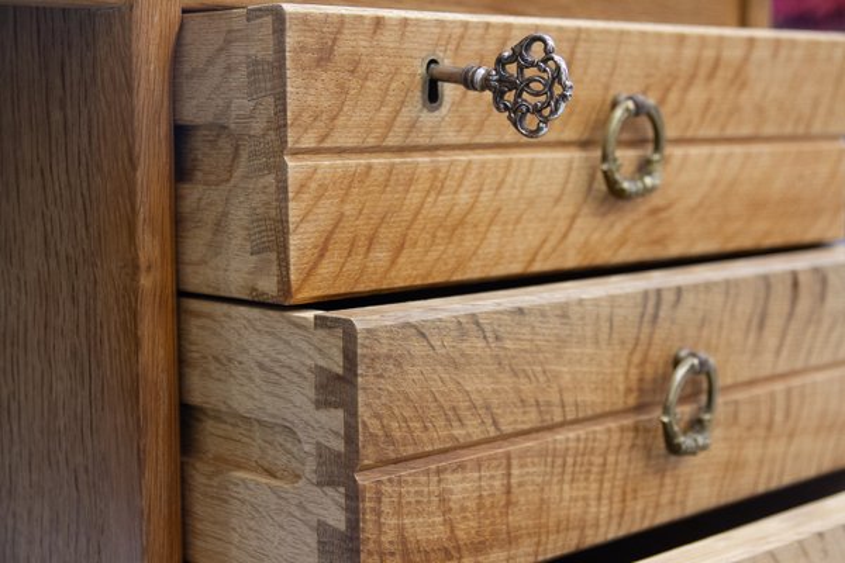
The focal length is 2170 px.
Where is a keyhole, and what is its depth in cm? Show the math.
Position in the image: (431, 87)
Opposite edges: (428, 58), (434, 110)
Apparent size = sqrt((434 - 428)^2 + (110 - 58)^2) = 52 px
Physical size ≈ 2.1 cm
Depth = focal length * physical size / apparent size = 2170 * 2.1 / 52 = 87.6 cm
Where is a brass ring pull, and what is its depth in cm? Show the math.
Position in the image: (704, 413)
Opposite edges: (683, 455), (696, 352)
Apparent size = sqrt((696 - 683)^2 + (455 - 352)^2) = 104 px
Physical size ≈ 4.4 cm
Depth = focal length * physical size / apparent size = 2170 * 4.4 / 104 = 91.8 cm
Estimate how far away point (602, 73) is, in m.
0.93
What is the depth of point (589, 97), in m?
0.92
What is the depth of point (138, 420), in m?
0.85
